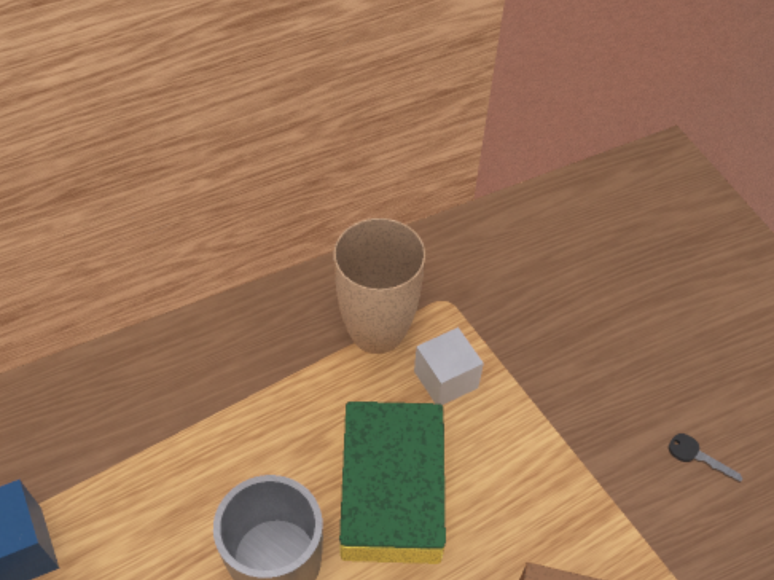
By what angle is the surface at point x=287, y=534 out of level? 0°
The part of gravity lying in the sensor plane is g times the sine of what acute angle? 36°
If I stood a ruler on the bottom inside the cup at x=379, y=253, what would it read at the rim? 84 mm
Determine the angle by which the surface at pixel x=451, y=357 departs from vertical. 90°
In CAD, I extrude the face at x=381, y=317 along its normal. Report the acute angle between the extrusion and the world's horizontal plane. 3°
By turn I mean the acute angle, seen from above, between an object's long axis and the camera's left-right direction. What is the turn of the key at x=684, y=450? 35°
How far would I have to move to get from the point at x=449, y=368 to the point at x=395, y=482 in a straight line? 92 mm
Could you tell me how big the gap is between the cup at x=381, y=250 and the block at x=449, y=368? 16 mm
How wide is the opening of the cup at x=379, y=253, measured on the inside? 57 mm
